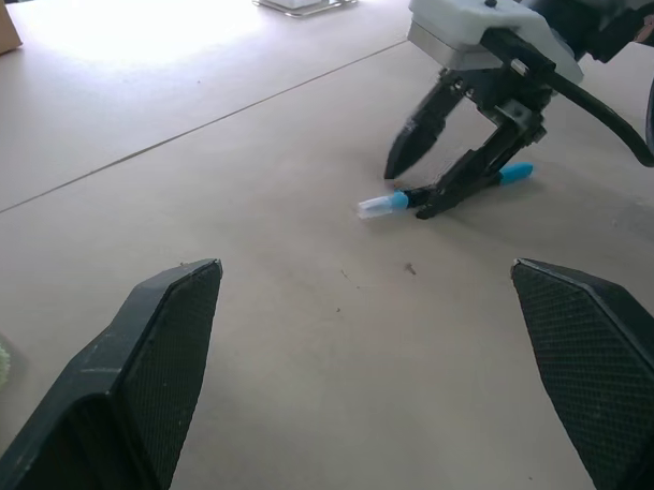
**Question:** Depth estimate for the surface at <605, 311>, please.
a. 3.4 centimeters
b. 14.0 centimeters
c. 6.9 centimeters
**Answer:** c

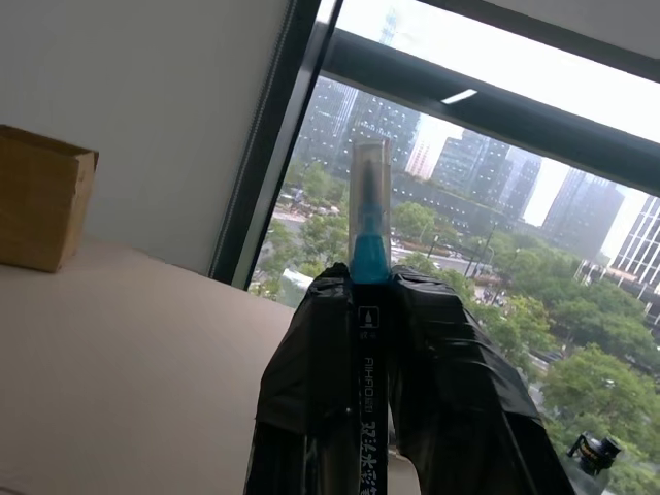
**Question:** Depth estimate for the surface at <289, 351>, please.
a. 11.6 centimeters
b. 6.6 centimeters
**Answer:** b

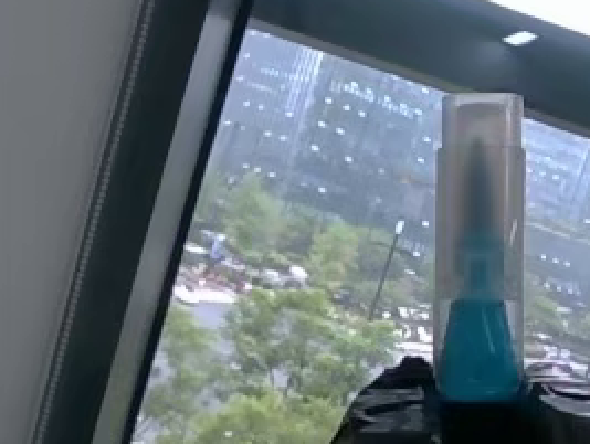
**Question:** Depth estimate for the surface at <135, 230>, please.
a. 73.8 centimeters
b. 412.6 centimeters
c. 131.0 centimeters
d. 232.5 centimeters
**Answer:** a

